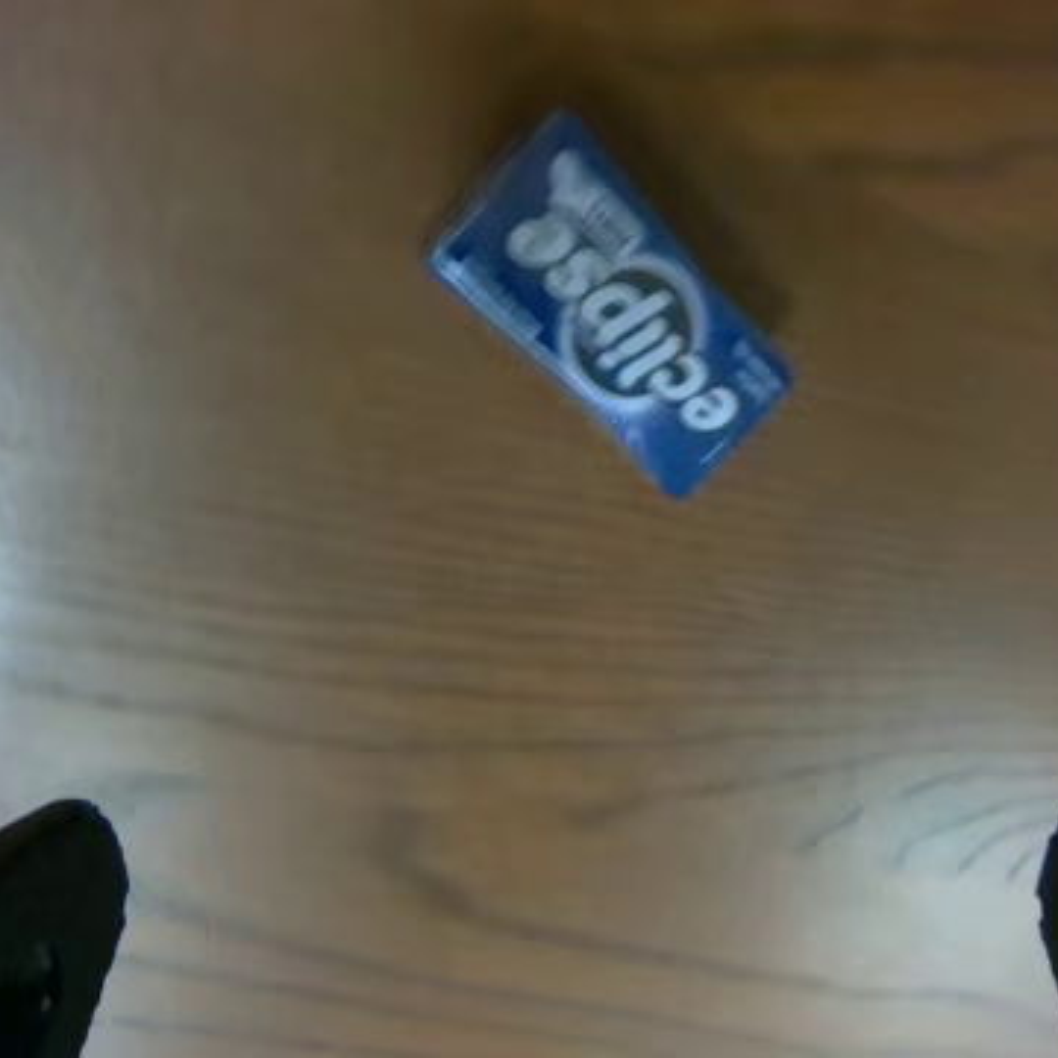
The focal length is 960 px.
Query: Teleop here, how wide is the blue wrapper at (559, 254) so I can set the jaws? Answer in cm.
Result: Approx. 3.6 centimetres
